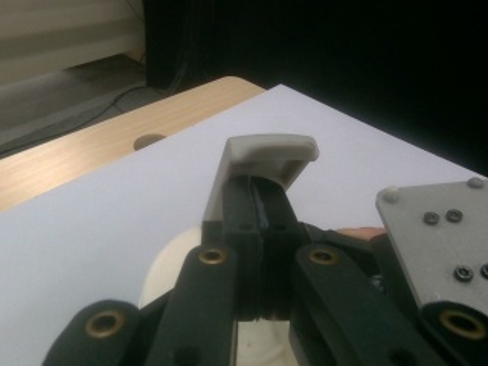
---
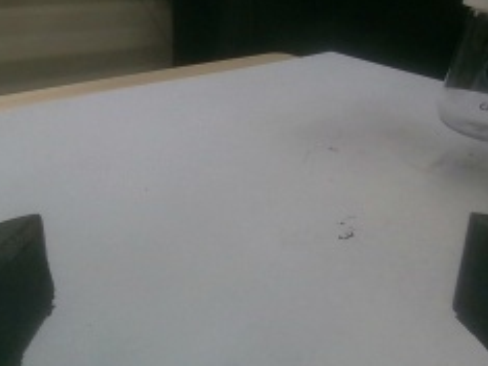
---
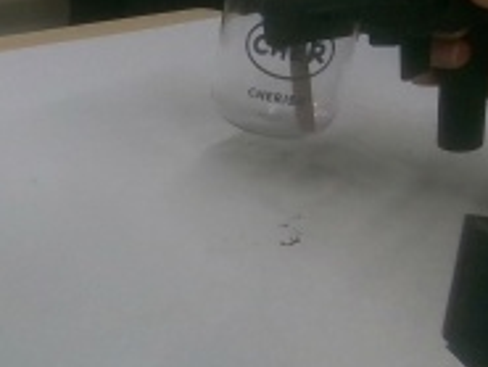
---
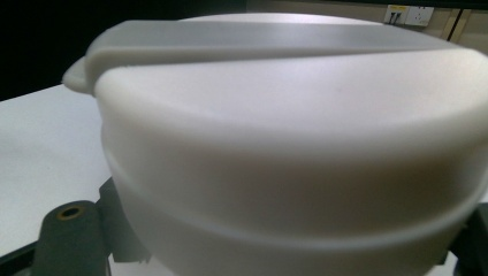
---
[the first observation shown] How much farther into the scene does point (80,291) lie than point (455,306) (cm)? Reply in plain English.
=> Approximately 16.8 cm.
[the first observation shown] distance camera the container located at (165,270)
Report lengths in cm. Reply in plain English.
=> Somewhere near 12.9 cm.
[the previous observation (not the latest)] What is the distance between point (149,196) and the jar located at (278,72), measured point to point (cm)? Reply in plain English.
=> Roughly 9.0 cm in a straight line.
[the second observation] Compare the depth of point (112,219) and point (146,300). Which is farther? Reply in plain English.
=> It would be point (112,219).
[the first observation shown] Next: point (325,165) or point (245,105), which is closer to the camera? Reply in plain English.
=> That's point (325,165).
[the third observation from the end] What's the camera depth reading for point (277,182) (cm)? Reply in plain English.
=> It's 32.8 cm away.
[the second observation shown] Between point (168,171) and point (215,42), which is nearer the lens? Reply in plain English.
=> It's point (168,171).
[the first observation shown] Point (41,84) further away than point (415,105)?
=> Yes
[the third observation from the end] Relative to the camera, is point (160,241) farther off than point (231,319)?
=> Yes
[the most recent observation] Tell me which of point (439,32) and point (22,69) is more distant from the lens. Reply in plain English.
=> Point (439,32) is further away.
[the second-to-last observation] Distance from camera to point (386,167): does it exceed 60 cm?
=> No
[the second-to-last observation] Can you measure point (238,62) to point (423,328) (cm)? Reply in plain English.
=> Close to 15.3 cm.
